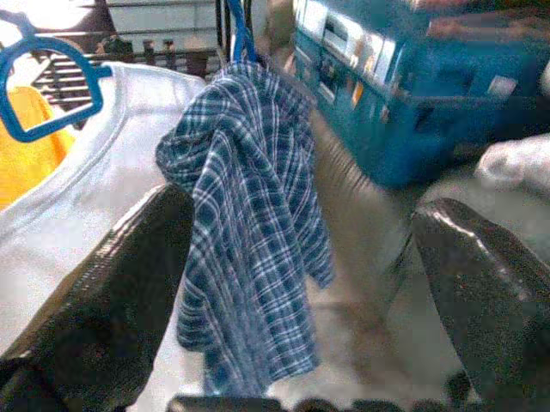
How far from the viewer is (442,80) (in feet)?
1.706

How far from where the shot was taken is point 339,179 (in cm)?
85.6

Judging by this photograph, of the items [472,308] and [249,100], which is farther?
[249,100]

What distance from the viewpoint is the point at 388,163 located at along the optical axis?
2.128ft

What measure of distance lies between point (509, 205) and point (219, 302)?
43.5 centimetres

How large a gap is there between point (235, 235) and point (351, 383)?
742mm

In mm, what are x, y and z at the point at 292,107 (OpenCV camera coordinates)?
(14, -82, 301)

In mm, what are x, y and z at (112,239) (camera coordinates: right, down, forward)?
(-34, 8, 72)

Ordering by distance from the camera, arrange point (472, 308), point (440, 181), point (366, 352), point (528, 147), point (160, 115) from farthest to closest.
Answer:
1. point (366, 352)
2. point (440, 181)
3. point (528, 147)
4. point (160, 115)
5. point (472, 308)

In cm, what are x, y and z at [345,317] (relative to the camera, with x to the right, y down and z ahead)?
(18.6, 31.1, 94.8)

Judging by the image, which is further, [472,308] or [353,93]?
[353,93]

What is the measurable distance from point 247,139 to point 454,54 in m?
0.419

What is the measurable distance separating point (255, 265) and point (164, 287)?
0.208 meters

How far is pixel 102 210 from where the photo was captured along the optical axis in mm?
264

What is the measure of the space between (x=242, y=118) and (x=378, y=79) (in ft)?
1.502

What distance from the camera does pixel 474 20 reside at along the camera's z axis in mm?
548

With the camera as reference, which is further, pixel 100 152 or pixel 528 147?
pixel 528 147

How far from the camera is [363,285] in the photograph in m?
0.880

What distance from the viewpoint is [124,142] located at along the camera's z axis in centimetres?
28.4

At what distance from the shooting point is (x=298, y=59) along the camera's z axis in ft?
3.334

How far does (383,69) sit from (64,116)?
508 mm

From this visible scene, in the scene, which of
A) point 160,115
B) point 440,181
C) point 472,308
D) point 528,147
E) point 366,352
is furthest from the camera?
point 366,352

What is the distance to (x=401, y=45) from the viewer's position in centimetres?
55.2
